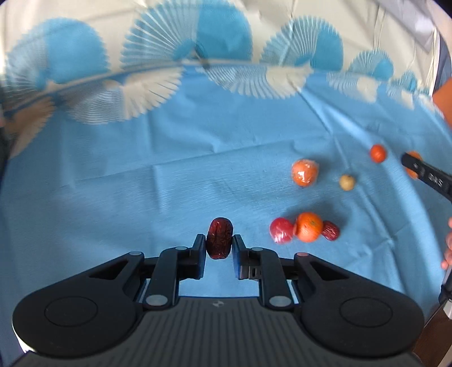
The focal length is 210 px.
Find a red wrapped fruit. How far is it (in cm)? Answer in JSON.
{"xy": [280, 230], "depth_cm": 22.8}
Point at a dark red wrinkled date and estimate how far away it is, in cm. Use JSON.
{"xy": [220, 237], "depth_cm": 13.9}
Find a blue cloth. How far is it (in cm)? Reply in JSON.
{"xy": [141, 183], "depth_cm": 26.5}
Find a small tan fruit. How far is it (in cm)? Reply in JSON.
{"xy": [346, 182], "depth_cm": 28.0}
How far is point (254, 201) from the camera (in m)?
0.266
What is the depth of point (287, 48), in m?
0.385
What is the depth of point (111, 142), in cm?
29.3
